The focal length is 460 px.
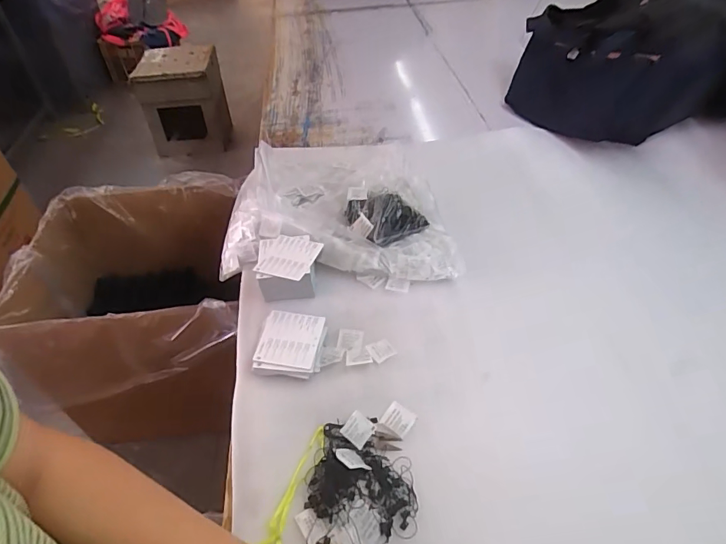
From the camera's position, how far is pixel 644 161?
43.05 inches

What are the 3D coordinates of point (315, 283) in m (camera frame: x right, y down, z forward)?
(-0.087, 0.021, 0.816)

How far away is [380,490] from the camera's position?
1.828ft

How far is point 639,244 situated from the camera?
1.051 m

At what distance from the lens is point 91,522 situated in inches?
12.34

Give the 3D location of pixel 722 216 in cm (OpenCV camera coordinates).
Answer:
(71.9, -11.1, 97.9)

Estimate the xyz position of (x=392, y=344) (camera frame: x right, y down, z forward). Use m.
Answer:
(0.045, 0.114, 0.721)

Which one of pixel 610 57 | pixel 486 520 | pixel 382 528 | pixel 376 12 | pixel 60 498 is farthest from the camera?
pixel 376 12

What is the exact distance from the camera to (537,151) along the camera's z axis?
1.141 m

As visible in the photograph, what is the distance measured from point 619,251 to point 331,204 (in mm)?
650

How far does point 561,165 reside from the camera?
1125 mm

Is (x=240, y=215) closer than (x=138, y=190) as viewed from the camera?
Yes

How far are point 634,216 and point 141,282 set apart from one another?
1.462 metres

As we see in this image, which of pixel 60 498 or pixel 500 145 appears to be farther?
pixel 500 145

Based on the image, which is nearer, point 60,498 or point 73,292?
point 60,498

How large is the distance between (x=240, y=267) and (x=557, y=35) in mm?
1019

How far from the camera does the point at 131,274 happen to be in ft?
4.973

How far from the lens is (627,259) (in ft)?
3.442

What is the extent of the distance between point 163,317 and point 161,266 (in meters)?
0.575

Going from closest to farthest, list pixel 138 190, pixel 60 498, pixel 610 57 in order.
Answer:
pixel 60 498
pixel 610 57
pixel 138 190

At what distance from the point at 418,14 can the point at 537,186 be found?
1.184 meters

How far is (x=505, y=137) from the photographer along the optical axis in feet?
3.800

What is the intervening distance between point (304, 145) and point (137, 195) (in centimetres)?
57.3
